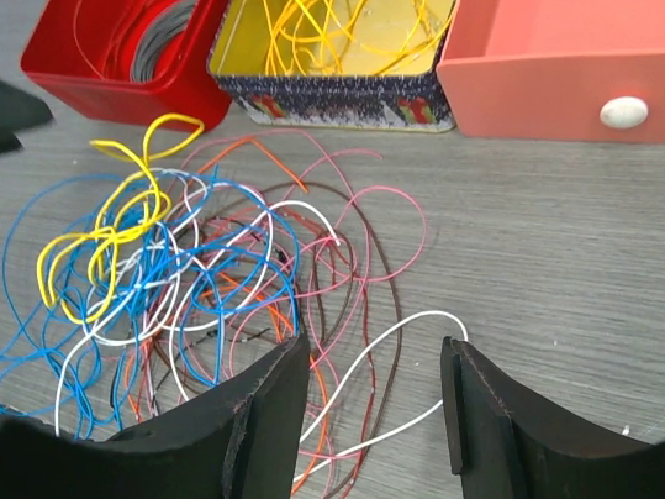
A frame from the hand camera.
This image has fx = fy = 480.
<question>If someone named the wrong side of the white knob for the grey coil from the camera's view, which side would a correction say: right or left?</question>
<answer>left</answer>
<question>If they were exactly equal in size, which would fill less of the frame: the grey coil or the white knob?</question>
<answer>the grey coil</answer>
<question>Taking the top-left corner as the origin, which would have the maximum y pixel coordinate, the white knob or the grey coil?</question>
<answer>the white knob</answer>
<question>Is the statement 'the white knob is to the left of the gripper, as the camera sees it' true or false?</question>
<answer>false</answer>
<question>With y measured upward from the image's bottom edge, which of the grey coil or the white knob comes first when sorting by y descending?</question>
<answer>the grey coil</answer>
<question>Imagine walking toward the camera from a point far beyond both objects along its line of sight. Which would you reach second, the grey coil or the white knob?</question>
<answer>the white knob</answer>
